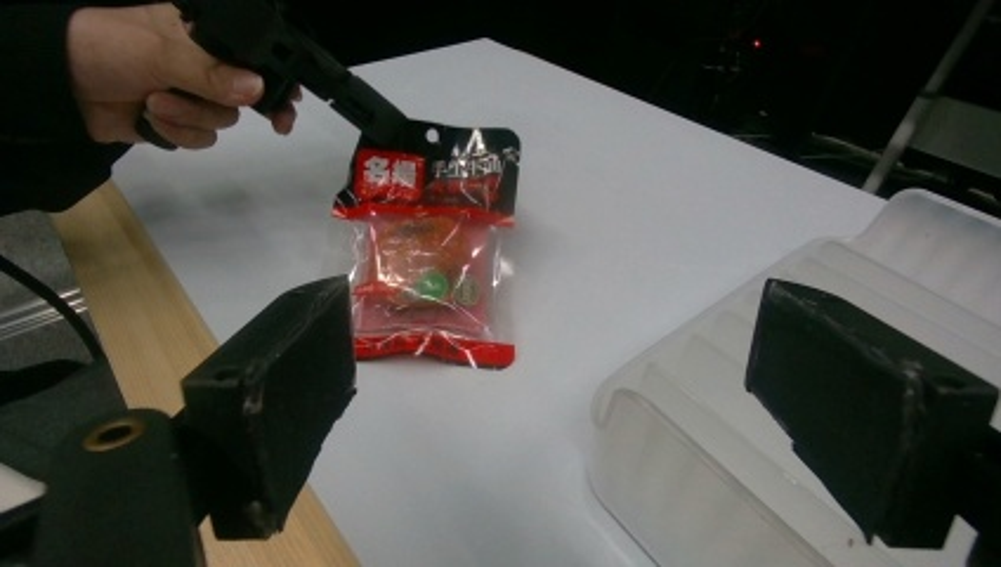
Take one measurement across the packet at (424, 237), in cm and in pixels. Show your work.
True size ~ 14.1 cm
Opposite edges: (421, 356), (427, 125)
Size in the image = sqrt((427 - 421)**2 + (356 - 125)**2) = 231 px
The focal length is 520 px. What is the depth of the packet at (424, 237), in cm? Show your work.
Distance = focal length * true size / size in the image = 520 * 14.1 / 231 = 31.7 cm
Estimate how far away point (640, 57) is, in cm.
162.6
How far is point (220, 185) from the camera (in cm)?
41.2
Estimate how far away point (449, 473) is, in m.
0.24
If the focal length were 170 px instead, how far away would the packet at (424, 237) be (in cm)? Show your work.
Distance = focal length * true size / size in the image = 170 * 14.1 / 231 = 10.4 cm
